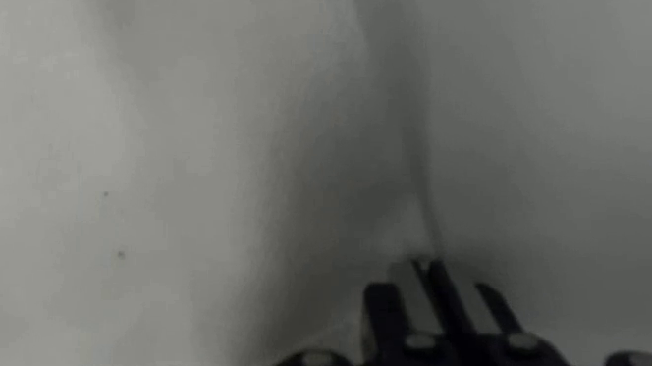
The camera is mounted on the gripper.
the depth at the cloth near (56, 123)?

6.5in

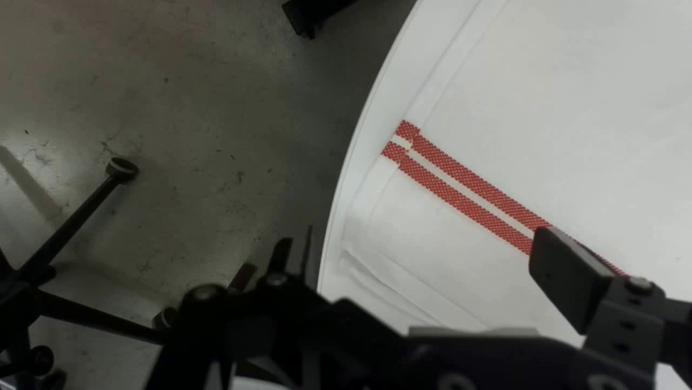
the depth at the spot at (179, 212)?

39.3in

